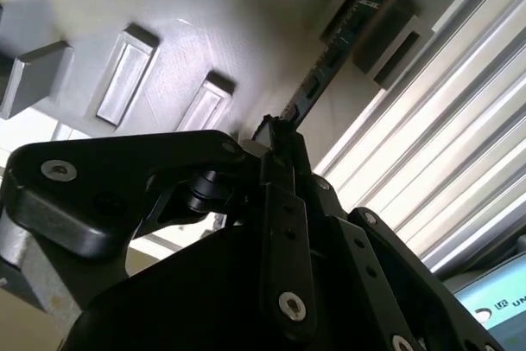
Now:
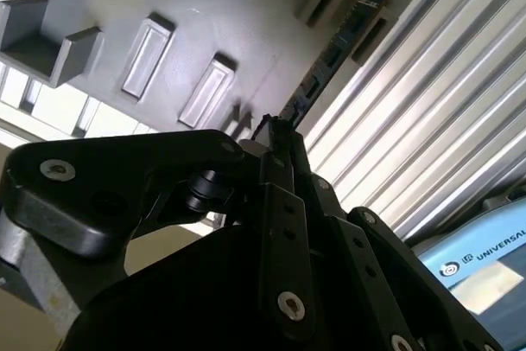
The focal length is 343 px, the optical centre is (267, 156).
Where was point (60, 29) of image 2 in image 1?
[20, 45]
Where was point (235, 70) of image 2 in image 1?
[232, 93]
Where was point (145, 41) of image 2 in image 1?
[122, 58]
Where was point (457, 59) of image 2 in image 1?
[497, 77]
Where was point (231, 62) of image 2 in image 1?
[227, 83]
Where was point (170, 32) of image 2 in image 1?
[152, 48]
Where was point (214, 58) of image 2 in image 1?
[207, 79]
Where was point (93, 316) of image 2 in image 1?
on the gripper
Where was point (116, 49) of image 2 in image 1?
[88, 68]
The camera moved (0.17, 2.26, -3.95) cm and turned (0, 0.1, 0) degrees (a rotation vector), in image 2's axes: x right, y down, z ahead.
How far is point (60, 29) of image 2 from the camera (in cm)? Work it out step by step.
Match in image 1: (20, 45)
Lens distortion: small
Without the rotation = (20, 45) rotated by (0, -0.1, 0) degrees = (19, 45)
Parallax in x = 19 - 60 = -41 px
Pixels from centre = 19 - 267 = -248 px
Depth = (focal length * move right - pixels from centre * move ahead) / parallax = (343 * 0.17 - (-248) * (-3.95)) / (-41) = (58.31 - 979.6) / (-41) = -921.29 / (-41) = 22.5 cm
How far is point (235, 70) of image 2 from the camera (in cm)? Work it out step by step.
Match in image 1: (232, 93)
Lens distortion: small
Without the rotation = (232, 93) rotated by (0, -0.1, 0) degrees = (231, 93)
Parallax in y = 93 - 70 = 23 px
Pixels from centre = 93 - 156 = -63 px
Depth = (focal length * move down - pixels from centre * move ahead) / parallax = (343 * 2.26 - (-63) * (-3.95)) / 23 = (775.18 - 248.85) / 23 = 526.33 / 23 = 22.9 cm
